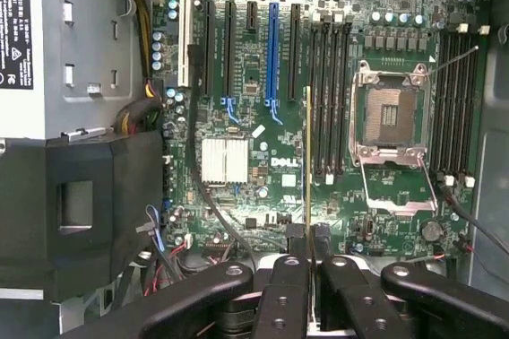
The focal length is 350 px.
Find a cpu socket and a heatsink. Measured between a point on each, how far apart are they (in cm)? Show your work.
Cpu socket: at (389, 101), depth ≈ 34.1 cm
Heatsink: at (224, 155), depth ≈ 34.1 cm
Gap across the image ≈ 16.7 cm
Depth gap = 34.1 − 34.1 = 0.0 cm
Total distance = √(gap across the image² + depth gap²) = √(16.7² + 0.0²) = 16.7 cm
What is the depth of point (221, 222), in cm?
34.4
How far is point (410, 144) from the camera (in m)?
0.345
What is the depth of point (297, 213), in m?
0.353
